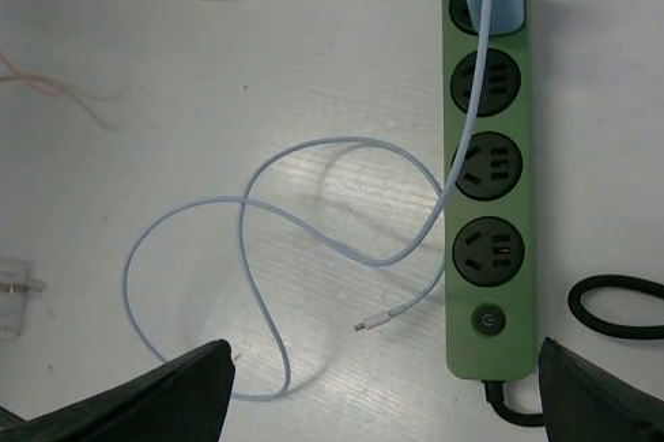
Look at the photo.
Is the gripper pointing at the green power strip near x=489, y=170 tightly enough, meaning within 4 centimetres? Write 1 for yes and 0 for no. 0
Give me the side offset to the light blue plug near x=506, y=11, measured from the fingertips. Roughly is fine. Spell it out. Five centimetres to the right.
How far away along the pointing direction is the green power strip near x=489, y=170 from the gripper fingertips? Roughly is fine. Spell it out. Fourteen centimetres.
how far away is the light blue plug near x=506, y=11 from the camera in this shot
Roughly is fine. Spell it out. Twenty-six centimetres.
